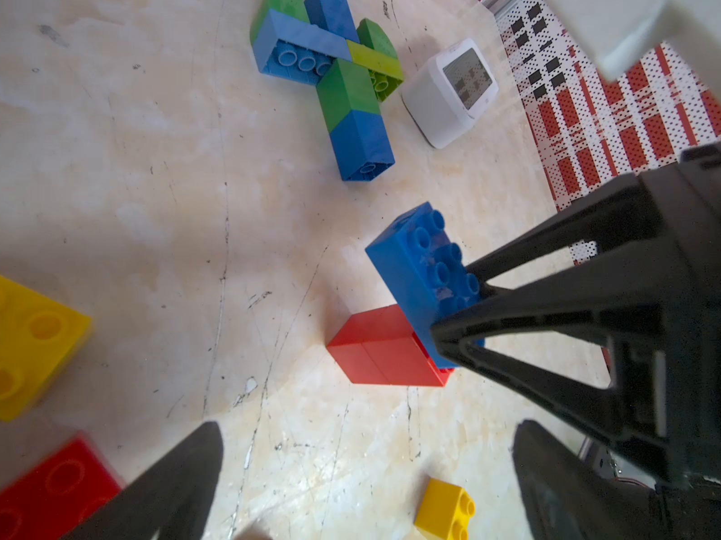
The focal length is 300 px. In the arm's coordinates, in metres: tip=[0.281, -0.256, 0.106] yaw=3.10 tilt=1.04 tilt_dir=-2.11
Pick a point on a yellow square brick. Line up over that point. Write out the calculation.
Yellow square brick: pixel (445, 514)
Spot straight below the gripper: (256, 423)
Gap right in the image ≈ 0.129 m
Gap up in the image ≈ -0.056 m
Image right, in the arm's axes = (cos(yaw), sin(yaw)) = (cos(3.10), sin(3.10)) = (-0.999, 0.042)
Image up, in the arm's axes = (-sin(yaw), cos(yaw)) = (-0.042, -0.999)
Move = gap right × image right + gap up × image up = 0.129 × (-0.999, 0.042) + (-0.056) × (-0.042, -0.999) = (-0.127, 0.061) m
Goal = tip + move = (0.281, -0.256) + (-0.127, 0.061) = (0.154, -0.195) m
Length of the move = √((-0.127)² + 0.061²) = 0.141 m
Already lined up (within 0.02 m)? 0.141 ≥ 0.02, so no
